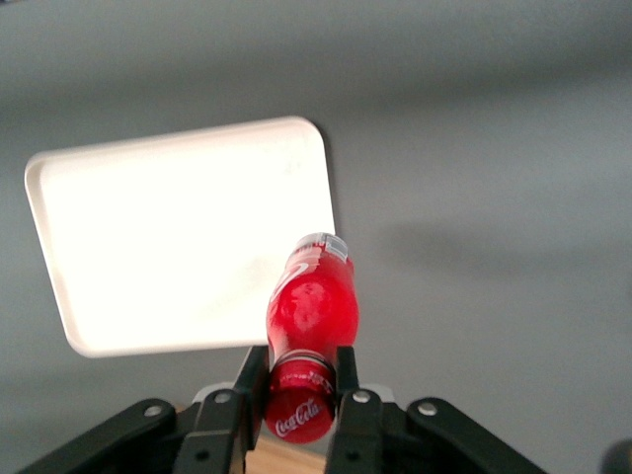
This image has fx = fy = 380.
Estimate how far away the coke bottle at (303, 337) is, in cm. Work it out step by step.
True span: about 4.2 cm
Edges: (268, 337), (355, 339)
Apparent span = sqrt((355 - 268)^2 + (339 - 337)^2) = 87 px
Depth = focal length * true span / apparent span = 380 * 4.2 / 87 = 18.3 cm
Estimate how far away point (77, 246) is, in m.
0.487
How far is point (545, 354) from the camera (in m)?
0.474
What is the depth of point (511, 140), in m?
0.427
